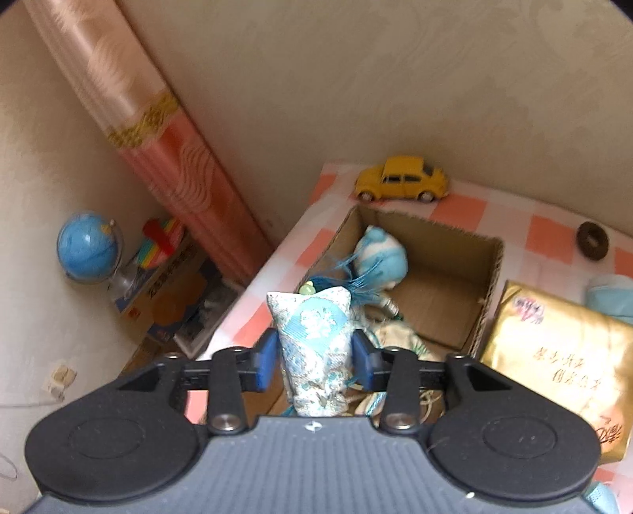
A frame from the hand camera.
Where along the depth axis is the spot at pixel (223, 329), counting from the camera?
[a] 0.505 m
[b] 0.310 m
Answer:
[b]
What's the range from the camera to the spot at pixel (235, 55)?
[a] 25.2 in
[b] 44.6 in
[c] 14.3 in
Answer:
[c]
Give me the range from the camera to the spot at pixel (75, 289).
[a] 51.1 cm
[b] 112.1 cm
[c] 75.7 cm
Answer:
[c]
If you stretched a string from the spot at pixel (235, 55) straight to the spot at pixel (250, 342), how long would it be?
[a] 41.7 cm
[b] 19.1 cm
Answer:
[a]
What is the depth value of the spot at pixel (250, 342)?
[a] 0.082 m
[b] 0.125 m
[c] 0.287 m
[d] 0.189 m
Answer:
[c]
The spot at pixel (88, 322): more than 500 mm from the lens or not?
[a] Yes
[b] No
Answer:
[a]
